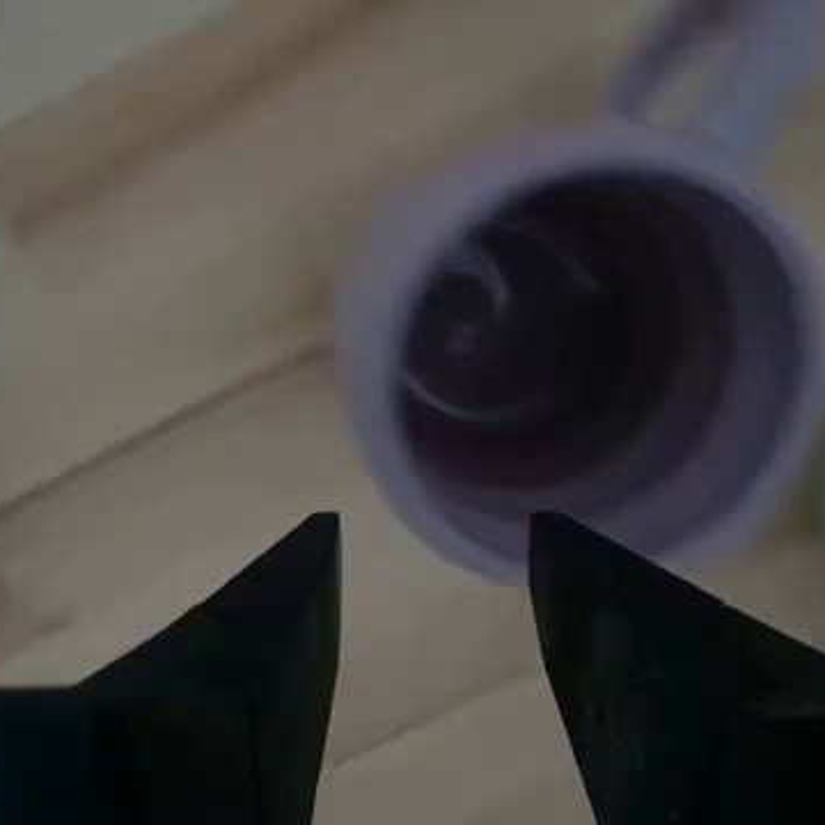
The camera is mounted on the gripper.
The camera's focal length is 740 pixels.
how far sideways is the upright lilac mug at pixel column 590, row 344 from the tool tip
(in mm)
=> right 46 millimeters
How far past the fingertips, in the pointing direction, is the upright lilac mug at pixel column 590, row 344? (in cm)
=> 9.3 centimeters
